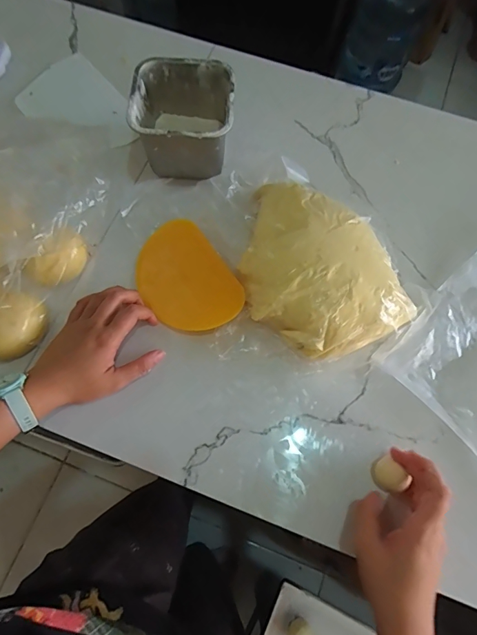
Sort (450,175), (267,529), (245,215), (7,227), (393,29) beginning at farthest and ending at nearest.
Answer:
1. (393,29)
2. (267,529)
3. (450,175)
4. (245,215)
5. (7,227)

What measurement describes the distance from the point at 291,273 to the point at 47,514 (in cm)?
106.7

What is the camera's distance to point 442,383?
1.395ft

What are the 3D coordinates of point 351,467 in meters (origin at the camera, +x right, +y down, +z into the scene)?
(0.115, 0.153, 0.398)

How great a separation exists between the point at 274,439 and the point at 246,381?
0.217ft

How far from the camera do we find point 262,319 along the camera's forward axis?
42.1 cm

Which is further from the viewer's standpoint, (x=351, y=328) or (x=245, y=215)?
(x=245, y=215)

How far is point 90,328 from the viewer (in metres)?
0.394

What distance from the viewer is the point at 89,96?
558 mm

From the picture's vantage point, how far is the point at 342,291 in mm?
397

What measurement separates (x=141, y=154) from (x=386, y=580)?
517 mm

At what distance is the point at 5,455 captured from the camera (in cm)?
110.2

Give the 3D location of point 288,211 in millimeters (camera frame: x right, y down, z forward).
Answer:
(55, -117, 433)

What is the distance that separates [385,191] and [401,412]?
285 mm

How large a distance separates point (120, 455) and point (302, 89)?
546mm

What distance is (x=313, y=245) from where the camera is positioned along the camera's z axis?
15.91 inches

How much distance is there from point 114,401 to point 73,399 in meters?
0.041

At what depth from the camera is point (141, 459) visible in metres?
0.395

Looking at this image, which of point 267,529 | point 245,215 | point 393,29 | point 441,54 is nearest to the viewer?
point 245,215

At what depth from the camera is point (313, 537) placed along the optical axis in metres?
0.375

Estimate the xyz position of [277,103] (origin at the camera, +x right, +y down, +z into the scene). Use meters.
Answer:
(0.055, -0.304, 0.556)

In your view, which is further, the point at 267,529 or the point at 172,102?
the point at 267,529

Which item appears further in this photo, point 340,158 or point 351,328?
point 340,158
